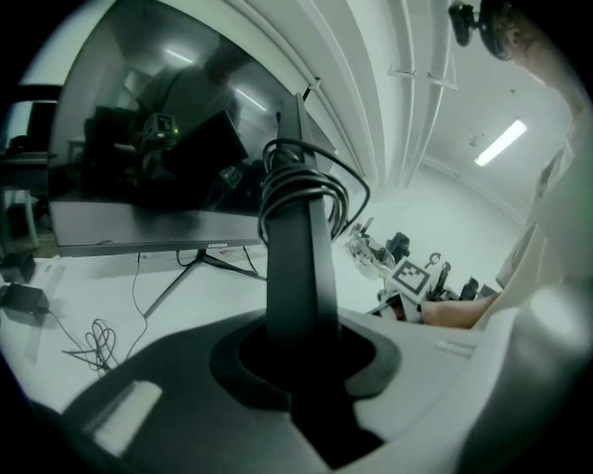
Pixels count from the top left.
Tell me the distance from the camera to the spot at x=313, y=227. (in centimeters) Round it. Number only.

8

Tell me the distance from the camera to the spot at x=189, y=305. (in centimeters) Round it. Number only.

22

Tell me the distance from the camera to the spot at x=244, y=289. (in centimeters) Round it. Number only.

34

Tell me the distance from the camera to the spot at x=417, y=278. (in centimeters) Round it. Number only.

18

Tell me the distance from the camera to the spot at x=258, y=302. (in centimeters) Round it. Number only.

33

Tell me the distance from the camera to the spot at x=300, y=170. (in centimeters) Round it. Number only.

9

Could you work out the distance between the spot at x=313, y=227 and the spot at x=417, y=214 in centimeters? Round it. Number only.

355

